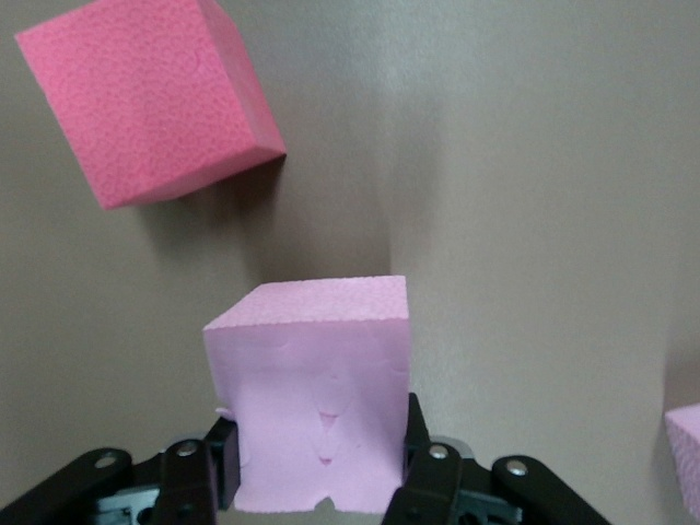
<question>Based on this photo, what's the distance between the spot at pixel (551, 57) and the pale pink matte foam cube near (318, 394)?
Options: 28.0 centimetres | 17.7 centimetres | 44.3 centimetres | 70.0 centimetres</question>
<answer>17.7 centimetres</answer>
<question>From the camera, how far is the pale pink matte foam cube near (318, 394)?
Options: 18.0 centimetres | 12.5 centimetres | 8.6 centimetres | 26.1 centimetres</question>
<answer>12.5 centimetres</answer>
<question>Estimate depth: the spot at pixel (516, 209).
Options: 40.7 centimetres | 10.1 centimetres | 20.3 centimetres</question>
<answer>20.3 centimetres</answer>
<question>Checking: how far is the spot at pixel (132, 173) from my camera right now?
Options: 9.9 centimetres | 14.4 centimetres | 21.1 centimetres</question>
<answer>14.4 centimetres</answer>
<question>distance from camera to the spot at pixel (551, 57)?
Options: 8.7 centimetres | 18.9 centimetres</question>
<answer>18.9 centimetres</answer>
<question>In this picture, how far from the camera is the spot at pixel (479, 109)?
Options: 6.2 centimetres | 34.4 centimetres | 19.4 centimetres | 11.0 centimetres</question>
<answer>19.4 centimetres</answer>
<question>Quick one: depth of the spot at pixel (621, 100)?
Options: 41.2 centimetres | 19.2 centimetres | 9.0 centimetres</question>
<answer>19.2 centimetres</answer>
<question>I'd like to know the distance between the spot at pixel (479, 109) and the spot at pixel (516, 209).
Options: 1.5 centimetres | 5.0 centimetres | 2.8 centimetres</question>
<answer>5.0 centimetres</answer>
